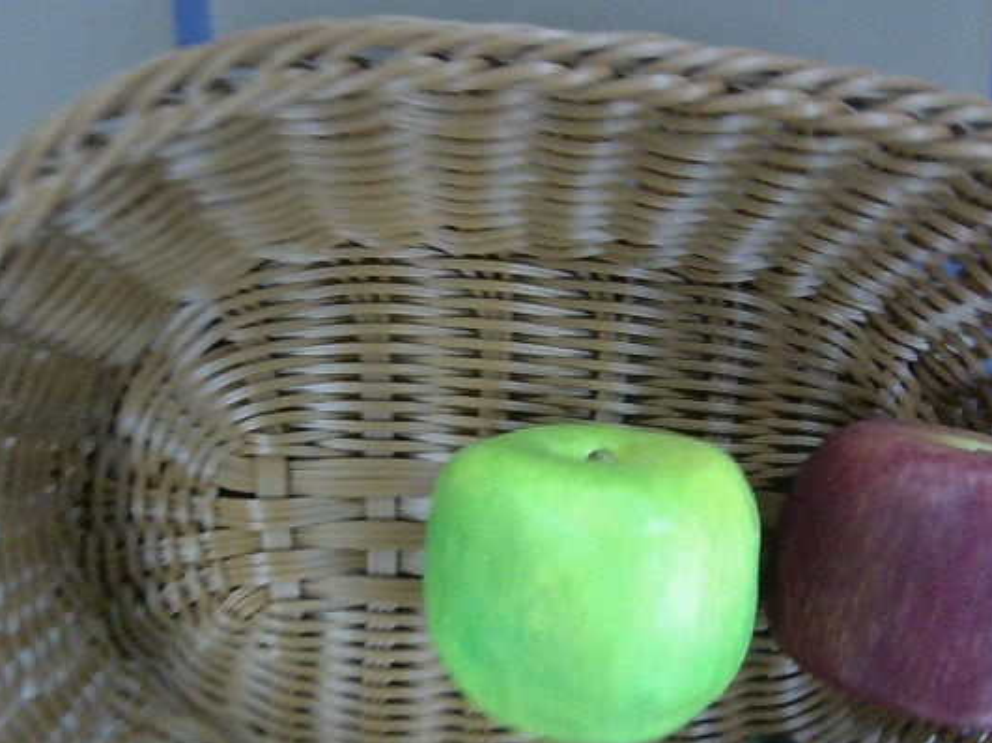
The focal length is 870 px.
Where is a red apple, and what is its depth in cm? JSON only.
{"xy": [888, 596], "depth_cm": 20.5}
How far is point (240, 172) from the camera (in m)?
0.198
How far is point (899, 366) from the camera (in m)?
0.261
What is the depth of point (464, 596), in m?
0.199
